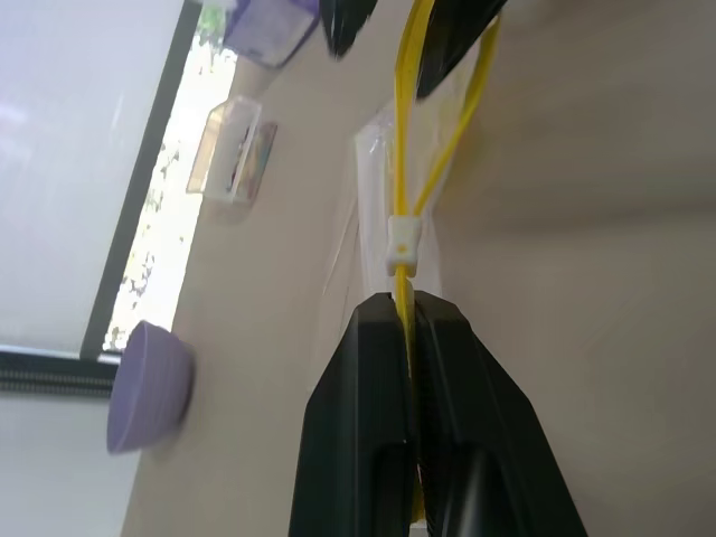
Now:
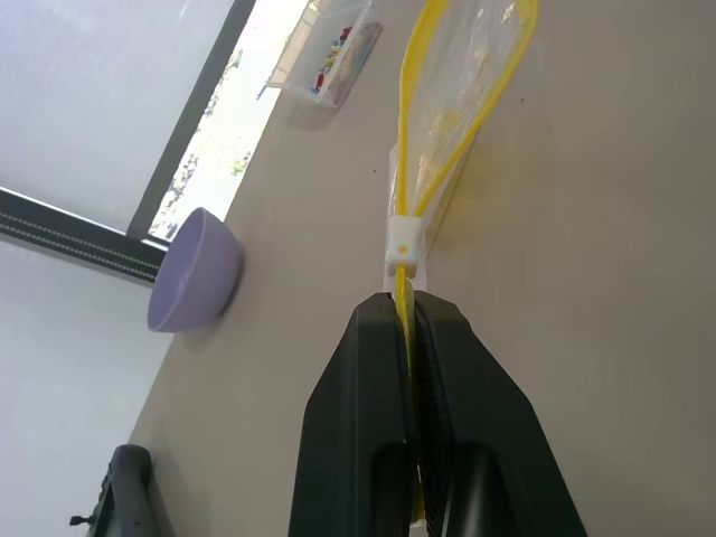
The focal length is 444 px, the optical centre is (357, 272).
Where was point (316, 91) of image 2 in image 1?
[230, 189]
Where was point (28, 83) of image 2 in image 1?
out of view
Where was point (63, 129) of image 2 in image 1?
out of view
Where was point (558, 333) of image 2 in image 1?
hidden
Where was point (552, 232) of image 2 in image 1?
[430, 295]
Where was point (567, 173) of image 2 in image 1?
[433, 241]
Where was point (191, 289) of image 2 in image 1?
[143, 404]
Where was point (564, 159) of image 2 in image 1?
[428, 228]
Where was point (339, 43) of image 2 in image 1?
[244, 143]
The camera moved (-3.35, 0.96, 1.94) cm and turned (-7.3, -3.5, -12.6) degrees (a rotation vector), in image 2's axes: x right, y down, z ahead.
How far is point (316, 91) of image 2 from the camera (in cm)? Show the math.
In image 1: (230, 189)
Lens distortion: small
With the camera's turn undone = (230, 189) rotated by (7.3, 3.5, 12.6) degrees = (282, 107)
Disparity in x = 282 - 316 = -34 px
Pixels from centre = 282 - 357 = -75 px
Depth = (focal length * move right - pixels from centre * move ahead) / disparity = (444 * (-3.35) - (-75) * 1.94) / (-34) = (-1487.4 - (-145.5)) / (-34) = -1341.9 / (-34) = 39.5 cm
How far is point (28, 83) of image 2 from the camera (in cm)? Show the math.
In image 1: out of view, so can't triangulate
Depth ≈ 58.8 cm
